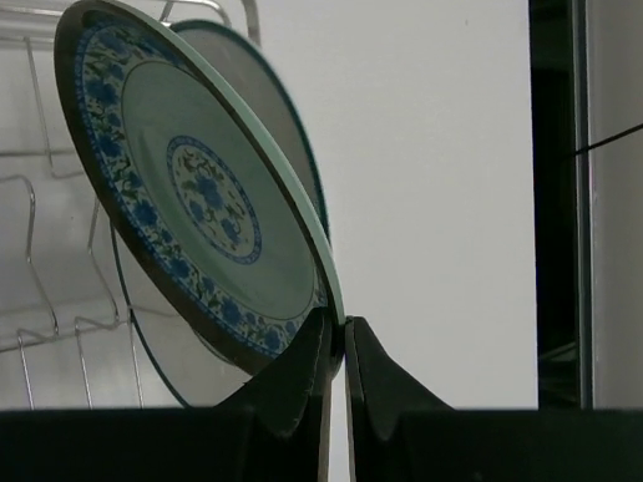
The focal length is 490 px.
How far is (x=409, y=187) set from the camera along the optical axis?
1.473 ft

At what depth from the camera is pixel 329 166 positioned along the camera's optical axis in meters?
0.406

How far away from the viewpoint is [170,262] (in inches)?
8.91

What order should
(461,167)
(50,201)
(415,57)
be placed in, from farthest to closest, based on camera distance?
(461,167)
(415,57)
(50,201)

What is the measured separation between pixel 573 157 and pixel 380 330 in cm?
44.6

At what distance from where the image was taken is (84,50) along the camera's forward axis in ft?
0.587

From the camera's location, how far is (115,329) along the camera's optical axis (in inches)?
13.11

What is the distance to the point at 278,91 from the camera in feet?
0.588

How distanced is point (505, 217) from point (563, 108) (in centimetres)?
29.3

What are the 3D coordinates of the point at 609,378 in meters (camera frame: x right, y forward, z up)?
(0.430, 0.702, -0.204)

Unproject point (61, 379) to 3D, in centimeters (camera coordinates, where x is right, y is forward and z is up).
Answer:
(-16.7, 31.9, -8.9)

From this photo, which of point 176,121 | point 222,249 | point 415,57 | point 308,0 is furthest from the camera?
point 415,57

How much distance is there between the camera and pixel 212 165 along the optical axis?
174mm

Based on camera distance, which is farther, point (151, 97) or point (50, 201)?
point (50, 201)

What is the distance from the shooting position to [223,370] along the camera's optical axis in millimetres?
264

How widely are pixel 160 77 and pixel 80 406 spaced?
0.251 meters

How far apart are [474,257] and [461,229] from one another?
0.112 ft

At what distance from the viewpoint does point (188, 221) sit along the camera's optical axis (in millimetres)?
206

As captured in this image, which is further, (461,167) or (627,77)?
(627,77)

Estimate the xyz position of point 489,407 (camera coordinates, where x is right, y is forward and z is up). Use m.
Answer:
(0.184, 0.524, -0.183)

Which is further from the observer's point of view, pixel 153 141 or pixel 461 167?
pixel 461 167

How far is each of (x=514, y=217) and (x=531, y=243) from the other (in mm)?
43

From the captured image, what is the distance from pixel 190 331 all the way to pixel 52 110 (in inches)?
6.56
